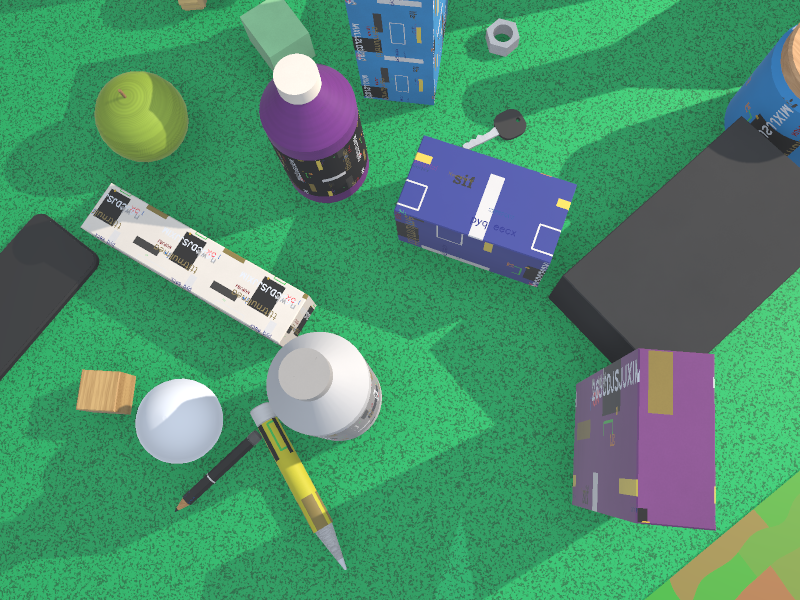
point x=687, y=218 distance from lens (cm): 51.3
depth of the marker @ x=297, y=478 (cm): 53.6
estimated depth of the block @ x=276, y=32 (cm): 60.2
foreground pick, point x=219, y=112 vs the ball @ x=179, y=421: ball @ x=179, y=421
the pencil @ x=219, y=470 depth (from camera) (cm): 54.8
